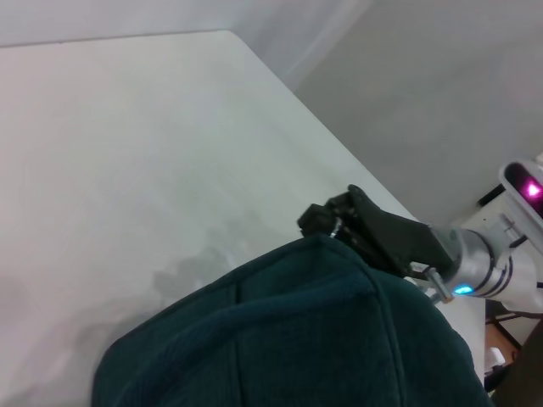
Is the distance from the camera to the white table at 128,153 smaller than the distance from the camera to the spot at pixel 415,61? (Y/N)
Y
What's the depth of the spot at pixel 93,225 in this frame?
approximately 39.6cm
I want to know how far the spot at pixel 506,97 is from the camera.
approximately 147.1cm
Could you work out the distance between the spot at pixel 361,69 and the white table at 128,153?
approximately 120.6cm
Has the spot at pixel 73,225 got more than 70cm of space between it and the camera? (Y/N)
N
